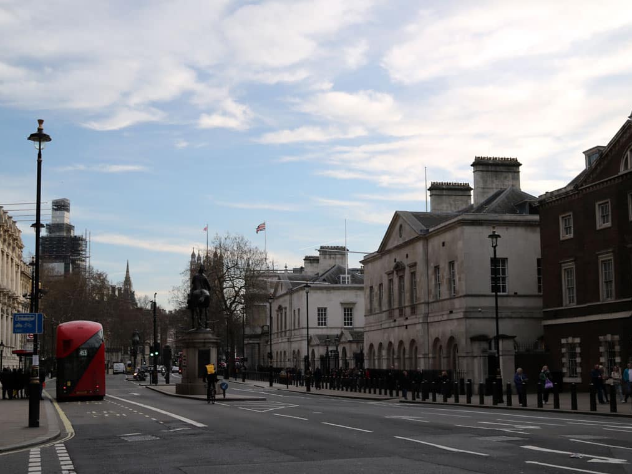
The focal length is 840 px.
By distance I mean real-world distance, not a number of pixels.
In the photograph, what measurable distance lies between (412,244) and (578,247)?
1681 cm

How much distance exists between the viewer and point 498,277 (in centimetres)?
5060

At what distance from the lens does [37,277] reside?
2628cm

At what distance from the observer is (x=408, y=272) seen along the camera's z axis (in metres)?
58.7

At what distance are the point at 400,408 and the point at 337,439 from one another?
14.5 m

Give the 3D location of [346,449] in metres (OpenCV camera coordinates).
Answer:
(0.55, 3.85, 15.25)

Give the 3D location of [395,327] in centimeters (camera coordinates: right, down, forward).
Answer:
(573, 651, 6079)

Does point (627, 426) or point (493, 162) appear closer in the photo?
point (627, 426)

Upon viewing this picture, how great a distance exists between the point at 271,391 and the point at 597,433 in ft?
134

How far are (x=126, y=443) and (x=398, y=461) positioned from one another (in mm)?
6628

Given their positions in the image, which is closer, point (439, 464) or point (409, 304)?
point (439, 464)

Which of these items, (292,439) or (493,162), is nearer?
(292,439)

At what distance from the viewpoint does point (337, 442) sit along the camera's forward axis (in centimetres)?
1653

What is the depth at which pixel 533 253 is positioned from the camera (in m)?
51.5

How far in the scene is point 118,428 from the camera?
21.6 m

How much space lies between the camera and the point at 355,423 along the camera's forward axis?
21740 mm

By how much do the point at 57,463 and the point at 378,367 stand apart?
5148 cm

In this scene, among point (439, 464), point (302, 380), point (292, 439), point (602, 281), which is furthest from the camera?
point (302, 380)

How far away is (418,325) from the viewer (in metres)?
55.8

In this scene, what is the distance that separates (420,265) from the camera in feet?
185

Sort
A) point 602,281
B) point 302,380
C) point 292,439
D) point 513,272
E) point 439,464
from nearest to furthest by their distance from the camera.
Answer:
point 439,464 → point 292,439 → point 602,281 → point 513,272 → point 302,380

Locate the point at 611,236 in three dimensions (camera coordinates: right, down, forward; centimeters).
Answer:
(1396, -4, 3970)

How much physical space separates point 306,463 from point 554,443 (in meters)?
5.32
